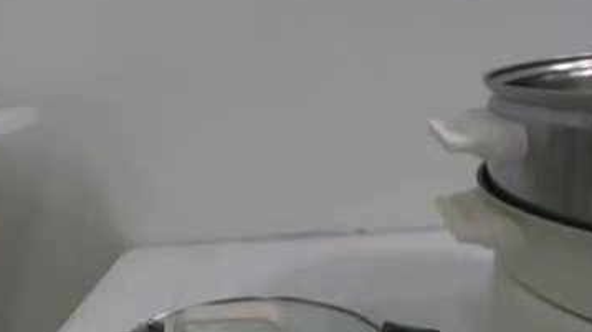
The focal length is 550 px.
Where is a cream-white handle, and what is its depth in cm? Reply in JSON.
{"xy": [482, 136], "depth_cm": 32.9}
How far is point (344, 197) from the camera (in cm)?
71.1
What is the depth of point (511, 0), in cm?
61.7
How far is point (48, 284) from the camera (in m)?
0.794
